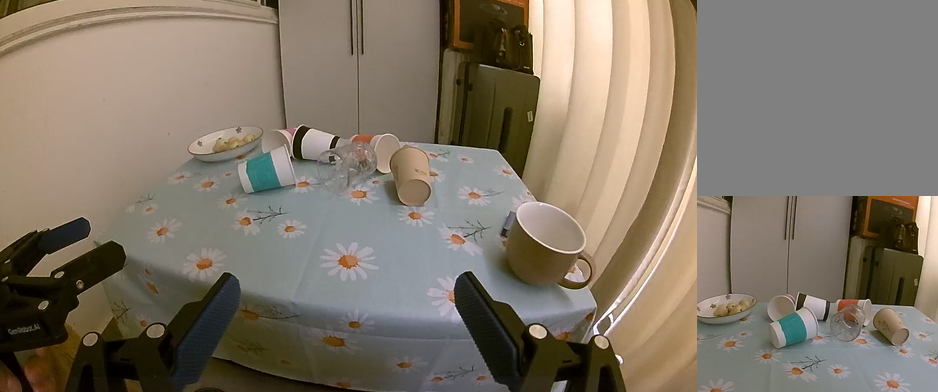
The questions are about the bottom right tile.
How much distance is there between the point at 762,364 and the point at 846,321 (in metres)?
0.234

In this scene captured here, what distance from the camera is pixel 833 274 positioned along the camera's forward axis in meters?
1.763

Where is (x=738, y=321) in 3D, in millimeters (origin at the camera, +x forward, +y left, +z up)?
(524, 222, -68)

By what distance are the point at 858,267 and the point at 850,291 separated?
9.95 inches

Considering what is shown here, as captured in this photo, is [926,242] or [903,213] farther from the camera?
[903,213]

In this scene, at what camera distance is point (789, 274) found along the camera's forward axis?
5.613ft

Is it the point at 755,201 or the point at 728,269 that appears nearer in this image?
the point at 755,201

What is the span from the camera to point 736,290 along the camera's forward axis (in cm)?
167.7

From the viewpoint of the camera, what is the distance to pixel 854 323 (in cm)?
48.4

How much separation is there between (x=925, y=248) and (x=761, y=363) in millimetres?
1347

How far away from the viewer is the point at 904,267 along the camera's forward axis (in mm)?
1270

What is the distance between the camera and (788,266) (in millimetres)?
1692

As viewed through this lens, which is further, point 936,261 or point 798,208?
point 798,208

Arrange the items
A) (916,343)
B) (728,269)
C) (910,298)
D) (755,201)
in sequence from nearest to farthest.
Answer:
(916,343) → (910,298) → (755,201) → (728,269)

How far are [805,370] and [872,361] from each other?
13.8 cm

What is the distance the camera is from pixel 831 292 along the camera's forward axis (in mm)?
1806

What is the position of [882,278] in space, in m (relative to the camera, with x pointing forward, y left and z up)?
(1.284, -0.429, 0.116)

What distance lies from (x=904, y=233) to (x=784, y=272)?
3.305 ft

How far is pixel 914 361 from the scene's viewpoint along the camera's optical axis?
0.380m

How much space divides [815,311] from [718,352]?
0.886 ft

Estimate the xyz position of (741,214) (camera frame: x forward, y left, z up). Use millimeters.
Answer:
(1509, 630, 702)

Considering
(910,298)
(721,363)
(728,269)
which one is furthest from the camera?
(728,269)

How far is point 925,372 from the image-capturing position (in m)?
0.338
